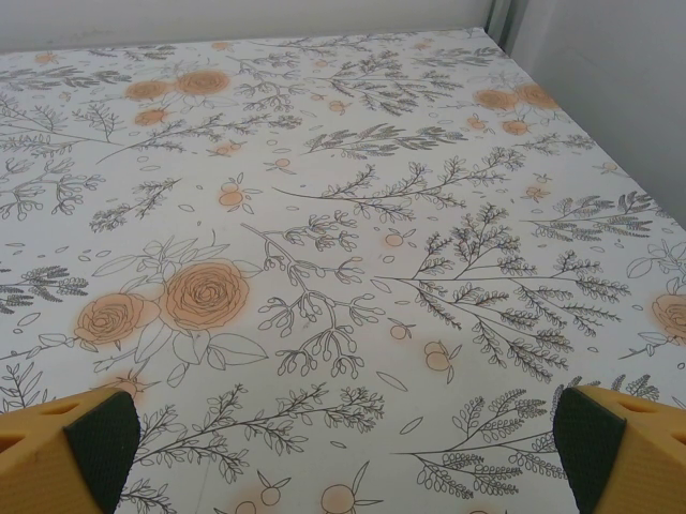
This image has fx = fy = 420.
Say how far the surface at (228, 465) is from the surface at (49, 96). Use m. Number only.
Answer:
0.297
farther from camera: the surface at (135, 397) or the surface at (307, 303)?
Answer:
surface at (307, 303)
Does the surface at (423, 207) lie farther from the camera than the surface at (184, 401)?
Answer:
Yes
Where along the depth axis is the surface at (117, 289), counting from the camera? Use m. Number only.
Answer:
0.194
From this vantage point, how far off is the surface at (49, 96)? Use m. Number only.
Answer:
0.301
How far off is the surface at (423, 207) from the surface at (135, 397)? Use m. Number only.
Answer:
0.169
